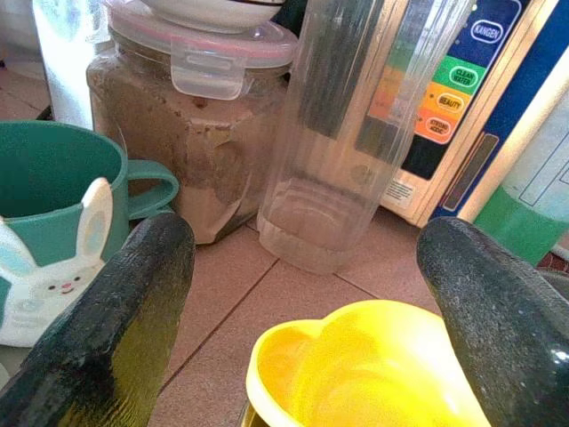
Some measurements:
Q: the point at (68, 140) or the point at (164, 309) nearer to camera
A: point at (164, 309)
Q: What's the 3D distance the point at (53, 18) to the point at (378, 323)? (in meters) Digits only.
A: 0.299
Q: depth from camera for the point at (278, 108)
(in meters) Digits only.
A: 0.224
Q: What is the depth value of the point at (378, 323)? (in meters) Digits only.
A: 0.193
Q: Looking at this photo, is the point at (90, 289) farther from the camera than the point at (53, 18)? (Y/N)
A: N.
